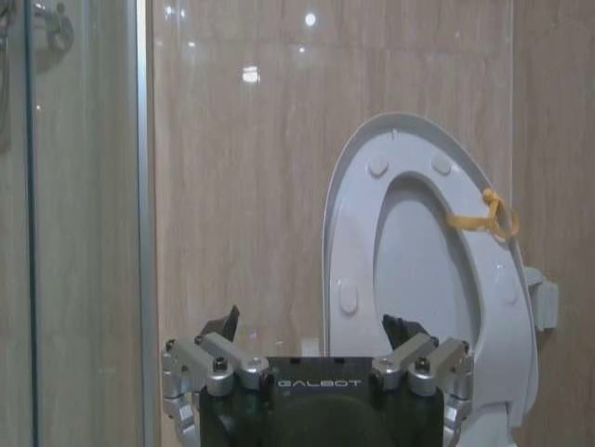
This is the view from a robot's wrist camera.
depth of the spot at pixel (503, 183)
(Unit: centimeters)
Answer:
90.6 centimeters.
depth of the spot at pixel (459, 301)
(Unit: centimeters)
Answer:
58.5 centimeters.
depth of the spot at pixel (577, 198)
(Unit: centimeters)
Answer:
73.1 centimeters.
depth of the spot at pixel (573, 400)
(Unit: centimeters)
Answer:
74.7 centimeters.
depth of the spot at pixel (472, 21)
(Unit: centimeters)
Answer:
90.3 centimeters.
